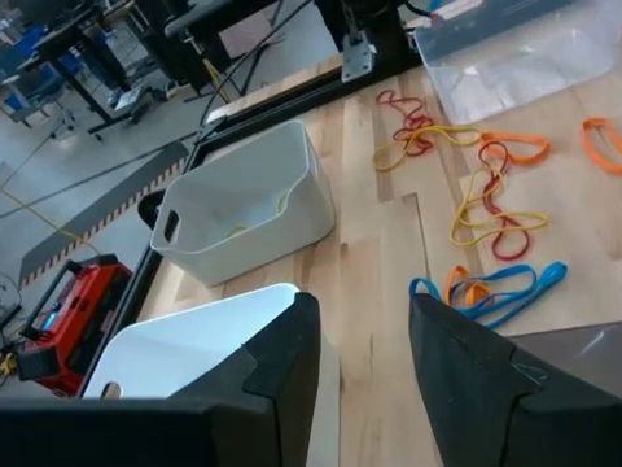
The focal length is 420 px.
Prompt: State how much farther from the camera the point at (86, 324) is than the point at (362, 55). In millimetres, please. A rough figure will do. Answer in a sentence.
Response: The depth of the point at (86, 324) minus the depth of the point at (362, 55) comes out to 916 mm.

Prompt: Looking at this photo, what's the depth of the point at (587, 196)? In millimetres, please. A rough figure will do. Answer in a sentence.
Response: From where the picture was taken, the point at (587, 196) is about 338 mm away.

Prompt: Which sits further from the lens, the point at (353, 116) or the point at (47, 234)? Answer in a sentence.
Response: For the point at (47, 234) versus the point at (353, 116), the deeper object is the point at (47, 234).

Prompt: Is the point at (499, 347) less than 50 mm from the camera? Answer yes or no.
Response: no

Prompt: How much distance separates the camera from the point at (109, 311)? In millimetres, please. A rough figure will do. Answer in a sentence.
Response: In camera coordinates, the point at (109, 311) has a depth of 1700 mm.

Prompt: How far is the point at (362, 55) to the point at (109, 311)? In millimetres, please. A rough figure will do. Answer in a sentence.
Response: The actual distance between the point at (362, 55) and the point at (109, 311) is close to 1479 mm.

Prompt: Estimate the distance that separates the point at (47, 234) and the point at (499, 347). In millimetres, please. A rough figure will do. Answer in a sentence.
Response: Measured point to point, the point at (47, 234) and the point at (499, 347) are 3961 mm apart.

